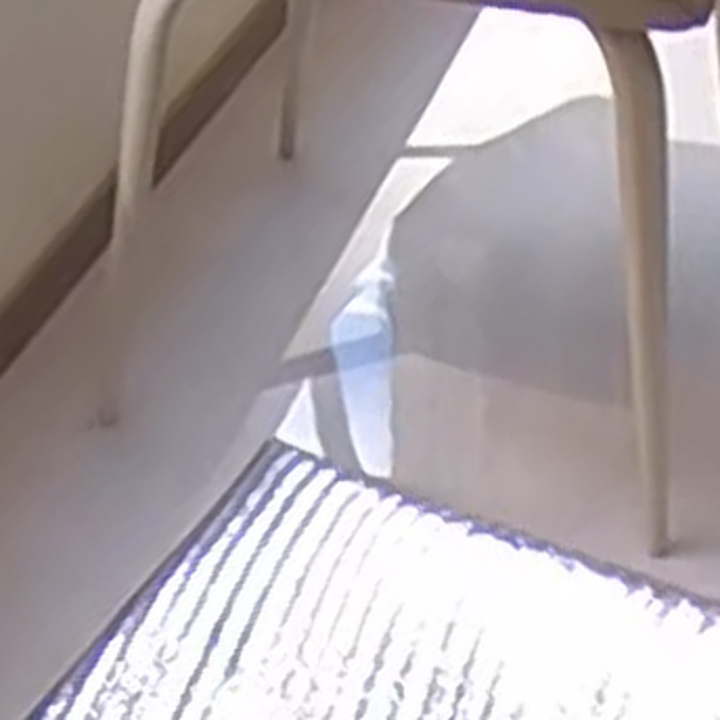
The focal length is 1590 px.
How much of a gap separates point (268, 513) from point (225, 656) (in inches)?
3.89

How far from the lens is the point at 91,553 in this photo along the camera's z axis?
1.344 meters

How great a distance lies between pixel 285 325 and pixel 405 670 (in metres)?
0.544

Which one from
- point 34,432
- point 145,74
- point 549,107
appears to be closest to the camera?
point 145,74

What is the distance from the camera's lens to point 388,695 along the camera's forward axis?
990 millimetres

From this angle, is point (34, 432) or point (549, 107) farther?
point (549, 107)

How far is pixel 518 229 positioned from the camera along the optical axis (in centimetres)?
225.9

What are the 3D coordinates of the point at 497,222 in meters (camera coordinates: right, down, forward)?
(0.193, -0.193, 2.238)

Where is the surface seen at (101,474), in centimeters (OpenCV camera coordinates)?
(-21.7, 9.6, 135.0)

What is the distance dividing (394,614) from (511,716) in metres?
0.102

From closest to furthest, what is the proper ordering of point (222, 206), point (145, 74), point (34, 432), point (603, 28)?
point (603, 28), point (145, 74), point (34, 432), point (222, 206)

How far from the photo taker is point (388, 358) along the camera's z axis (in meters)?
2.331

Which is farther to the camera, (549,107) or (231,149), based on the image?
(549,107)

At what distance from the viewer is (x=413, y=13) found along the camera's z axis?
169.4 cm

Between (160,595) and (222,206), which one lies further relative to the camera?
(222,206)

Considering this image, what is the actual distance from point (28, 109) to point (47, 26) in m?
0.072

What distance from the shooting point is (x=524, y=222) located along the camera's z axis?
2259 mm

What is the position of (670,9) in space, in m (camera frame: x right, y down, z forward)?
(0.208, -0.234, 1.052)

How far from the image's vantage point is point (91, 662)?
1.069 metres

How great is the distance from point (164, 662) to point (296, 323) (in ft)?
1.642

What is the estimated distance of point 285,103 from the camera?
5.583 feet

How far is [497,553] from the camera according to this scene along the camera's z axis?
1.001 metres
